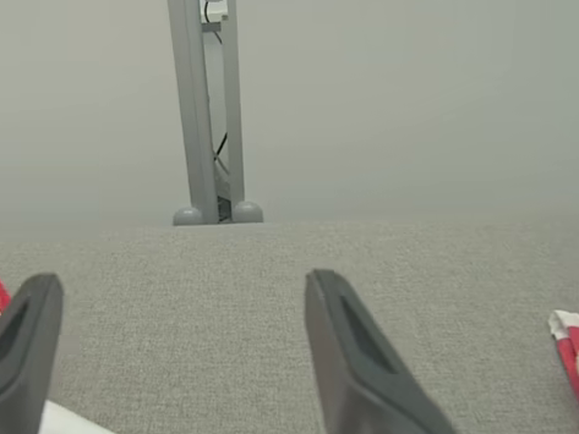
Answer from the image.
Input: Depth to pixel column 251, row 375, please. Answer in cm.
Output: 31.4
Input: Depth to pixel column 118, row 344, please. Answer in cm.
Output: 33.2
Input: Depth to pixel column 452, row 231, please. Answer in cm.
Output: 46.1
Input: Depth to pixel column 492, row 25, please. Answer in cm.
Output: 69.3
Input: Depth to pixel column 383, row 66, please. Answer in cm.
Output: 70.6
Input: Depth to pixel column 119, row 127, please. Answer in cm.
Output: 71.1
